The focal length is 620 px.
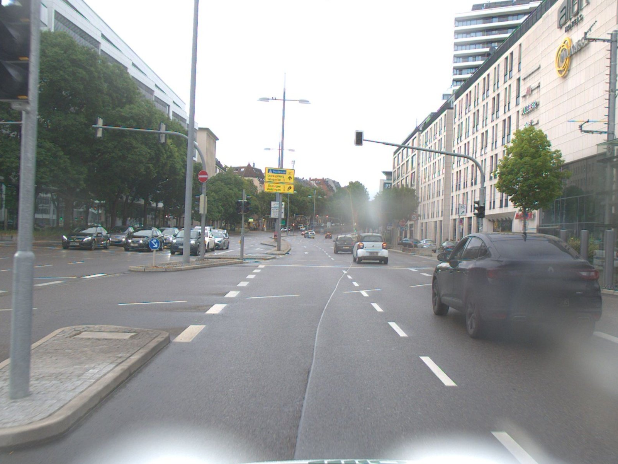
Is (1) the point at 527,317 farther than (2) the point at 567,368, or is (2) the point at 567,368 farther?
(1) the point at 527,317

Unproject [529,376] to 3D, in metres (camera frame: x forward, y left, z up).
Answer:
(7.08, -2.53, -1.57)

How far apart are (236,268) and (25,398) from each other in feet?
65.7

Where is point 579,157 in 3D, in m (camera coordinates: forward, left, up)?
(47.39, -20.83, 5.43)

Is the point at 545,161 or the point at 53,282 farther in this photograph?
the point at 545,161

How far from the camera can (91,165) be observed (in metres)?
60.0

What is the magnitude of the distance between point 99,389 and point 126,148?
46.7 m

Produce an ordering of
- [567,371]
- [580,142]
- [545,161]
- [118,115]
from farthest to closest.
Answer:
[118,115] > [580,142] > [545,161] > [567,371]

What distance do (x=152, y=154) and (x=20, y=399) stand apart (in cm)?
5818

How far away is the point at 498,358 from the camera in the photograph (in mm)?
8109

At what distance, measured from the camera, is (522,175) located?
1455 inches

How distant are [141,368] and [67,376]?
0.86 metres

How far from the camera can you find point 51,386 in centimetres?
592

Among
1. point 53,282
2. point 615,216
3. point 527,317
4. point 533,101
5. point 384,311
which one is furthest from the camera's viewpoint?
point 533,101

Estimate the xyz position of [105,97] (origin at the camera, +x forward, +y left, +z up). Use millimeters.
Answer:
(51058, 16536, 10392)

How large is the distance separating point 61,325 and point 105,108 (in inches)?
1684

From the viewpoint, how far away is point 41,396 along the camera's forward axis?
5.59 metres

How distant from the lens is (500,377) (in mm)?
6999

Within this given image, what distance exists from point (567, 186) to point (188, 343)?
3133cm

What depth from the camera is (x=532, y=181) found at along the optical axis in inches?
1366

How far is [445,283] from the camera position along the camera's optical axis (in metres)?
11.5

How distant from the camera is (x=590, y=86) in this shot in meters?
45.6
